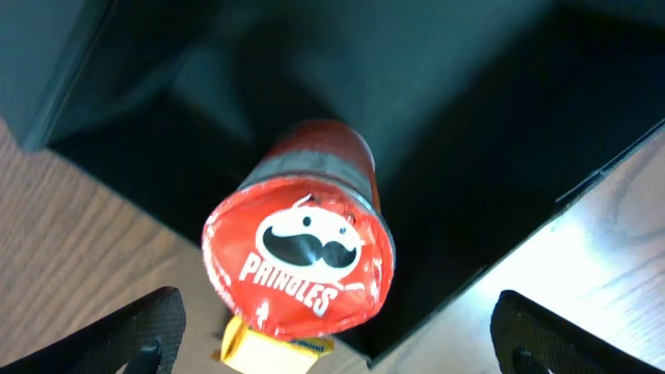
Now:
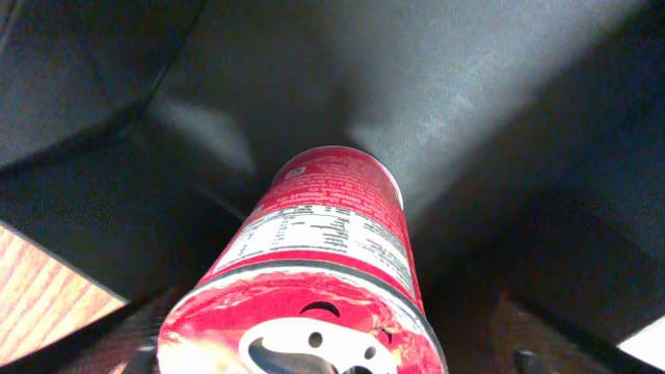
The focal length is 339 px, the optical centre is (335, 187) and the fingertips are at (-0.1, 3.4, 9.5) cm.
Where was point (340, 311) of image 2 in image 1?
[321, 203]
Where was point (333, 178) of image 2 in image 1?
[317, 135]
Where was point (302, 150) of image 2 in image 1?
[293, 123]
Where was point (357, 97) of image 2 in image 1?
[336, 83]
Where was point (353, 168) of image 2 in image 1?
[332, 131]
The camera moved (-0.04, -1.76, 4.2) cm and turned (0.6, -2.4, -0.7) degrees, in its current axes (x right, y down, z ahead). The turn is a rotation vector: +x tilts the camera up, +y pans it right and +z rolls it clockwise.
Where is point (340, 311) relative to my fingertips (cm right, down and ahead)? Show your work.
Same point in image 1: (321, 203)
Lens distortion: small
Without the rotation = (321, 203) rotated by (-0.6, 2.4, 0.7) degrees = (335, 206)
Disparity in y = 206 - 311 = -105 px
Pixels from centre = 206 - 187 = 19 px
Depth = (focal length * move down - pixels from centre * move ahead) / disparity = (339 * (-1.76) - 19 * 4.2) / (-105) = (-596.64 - 79.8) / (-105) = -676.44 / (-105) = 6.4 cm
Right of the camera = (x - centre x) * depth / focal length = (340 - 335) * 6.4 / 339 = 0.1 cm
Down from the camera = (y - centre y) * depth / focal length = (311 - 187) * 6.4 / 339 = 2.3 cm
From the fingertips = (right, down, depth) - fingertips = (0.1, 2.3, 6.4) - (-0.1, 3.4, 9.5) = (0.2, -1.1, -3.1) cm
Between the fingers? no
